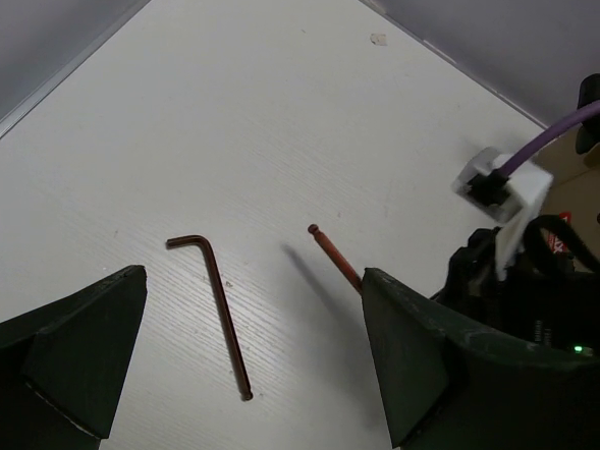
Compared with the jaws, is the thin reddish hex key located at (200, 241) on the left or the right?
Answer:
left
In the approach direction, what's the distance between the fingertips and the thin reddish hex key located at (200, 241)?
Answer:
about 0.154 m
